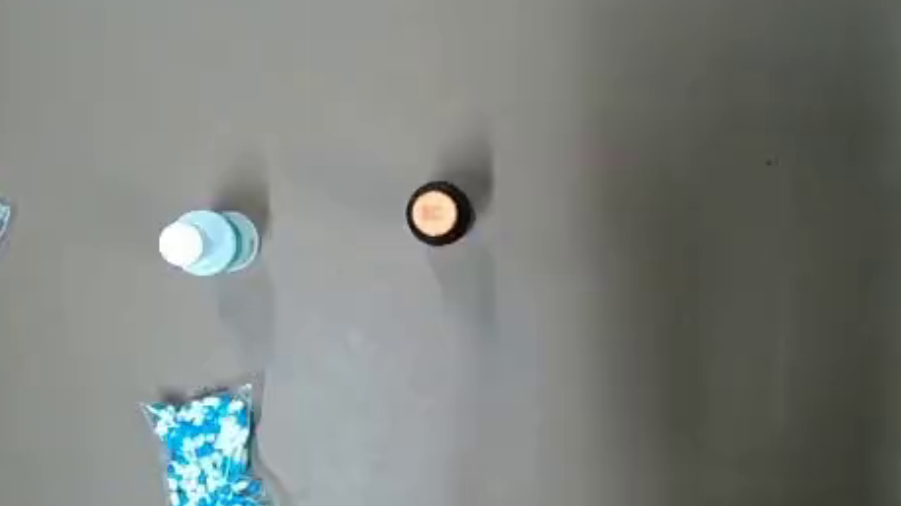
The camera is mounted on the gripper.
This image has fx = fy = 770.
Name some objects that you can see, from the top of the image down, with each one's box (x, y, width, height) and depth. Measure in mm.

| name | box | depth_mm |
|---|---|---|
| black cylindrical container | [405, 181, 71, 65] | 509 |
| white bottle | [159, 211, 101, 67] | 516 |

